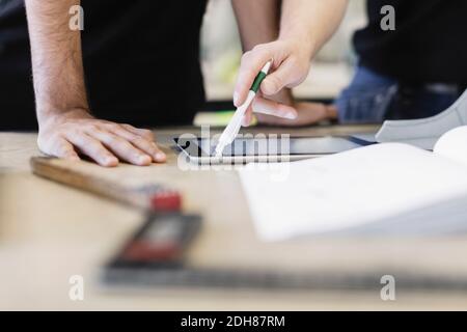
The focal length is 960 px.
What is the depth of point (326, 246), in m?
0.837
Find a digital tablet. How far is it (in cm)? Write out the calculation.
Position in the image: (266, 148)
Endpoints: (181, 150), (365, 144)
Apparent size = sqrt((365 - 181)^2 + (150 - 144)^2) = 184 px
Actual size ≈ 22.8 cm
Distance from the camera = focal length * actual size / apparent size = 960 * 22.8 / 184 = 119.0 cm
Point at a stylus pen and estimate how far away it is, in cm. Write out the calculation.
Position in the image: (241, 112)
Endpoints: (216, 156), (270, 61)
Apparent size = sqrt((270 - 216)^2 + (156 - 61)^2) = 109 px
Actual size ≈ 13.1 cm
Distance from the camera = focal length * actual size / apparent size = 960 * 13.1 / 109 = 115.4 cm
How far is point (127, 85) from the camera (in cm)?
157.1
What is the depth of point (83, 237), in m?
0.854
